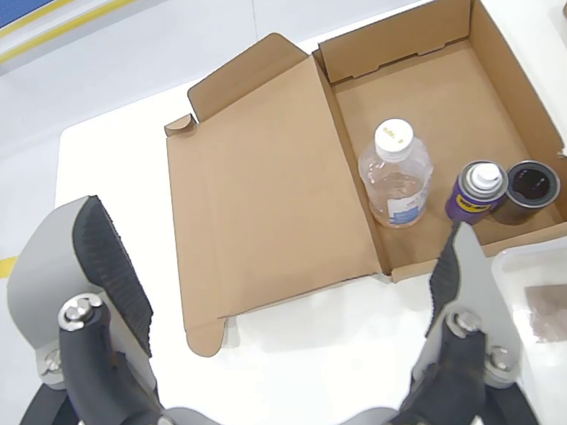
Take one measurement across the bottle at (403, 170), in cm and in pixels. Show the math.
True size ≈ 6.4 cm
Endpoints: (363, 183), (432, 162)
Size in the image = √((432 − 363)² + (183 − 162)²) = 72 px
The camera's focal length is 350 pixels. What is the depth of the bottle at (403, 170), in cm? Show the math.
Distance from the camera = focal length × true size / size in the image = 350 × 6.4 / 72 = 31.1 cm
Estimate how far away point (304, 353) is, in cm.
42.3
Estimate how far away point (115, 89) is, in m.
1.85
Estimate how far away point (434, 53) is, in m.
0.49
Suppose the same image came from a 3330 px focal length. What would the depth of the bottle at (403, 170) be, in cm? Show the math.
Distance from the camera = focal length × true size / size in the image = 3330 × 6.4 / 72 = 296.0 cm
